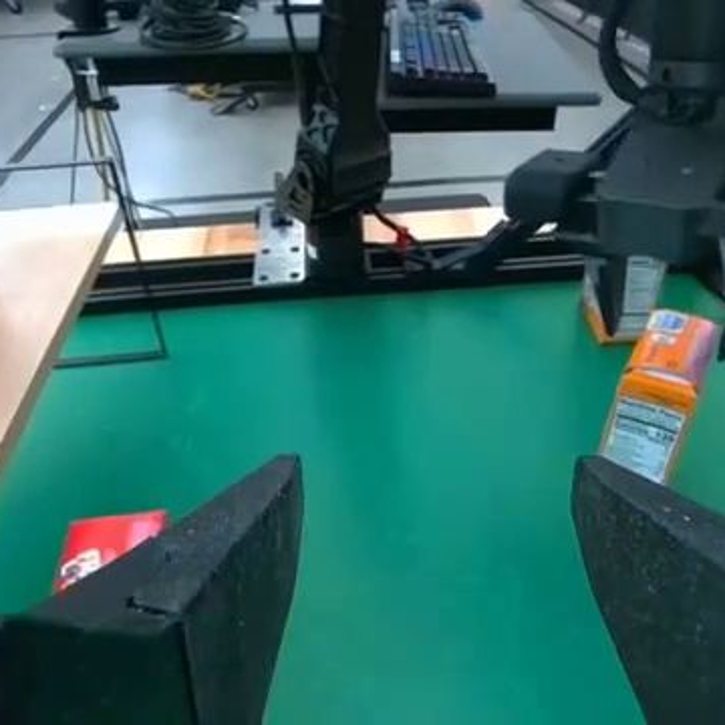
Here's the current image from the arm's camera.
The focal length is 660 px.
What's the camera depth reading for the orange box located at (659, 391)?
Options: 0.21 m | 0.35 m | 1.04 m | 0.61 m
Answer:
0.35 m
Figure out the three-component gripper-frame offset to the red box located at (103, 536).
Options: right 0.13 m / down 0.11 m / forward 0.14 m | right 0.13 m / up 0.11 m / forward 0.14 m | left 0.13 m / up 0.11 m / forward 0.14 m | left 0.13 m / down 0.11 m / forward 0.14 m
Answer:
left 0.13 m / down 0.11 m / forward 0.14 m
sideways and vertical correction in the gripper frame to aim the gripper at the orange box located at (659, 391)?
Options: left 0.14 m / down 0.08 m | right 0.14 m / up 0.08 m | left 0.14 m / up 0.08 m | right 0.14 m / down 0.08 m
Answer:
right 0.14 m / down 0.08 m
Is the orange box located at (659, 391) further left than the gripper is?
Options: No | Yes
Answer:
No
